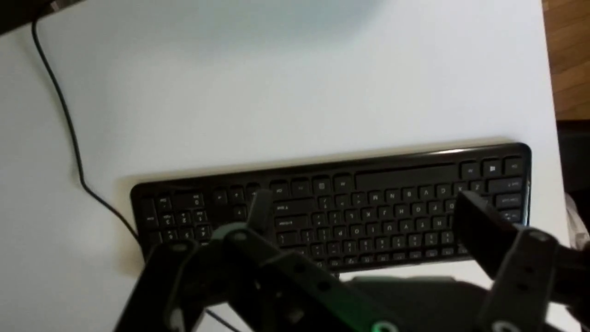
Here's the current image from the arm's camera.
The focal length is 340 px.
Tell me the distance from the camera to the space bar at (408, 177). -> About 37.5 cm.
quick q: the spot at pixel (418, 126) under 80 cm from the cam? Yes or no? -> Yes
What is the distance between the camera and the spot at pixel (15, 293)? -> Close to 45.2 cm.
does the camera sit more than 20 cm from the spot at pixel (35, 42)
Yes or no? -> Yes
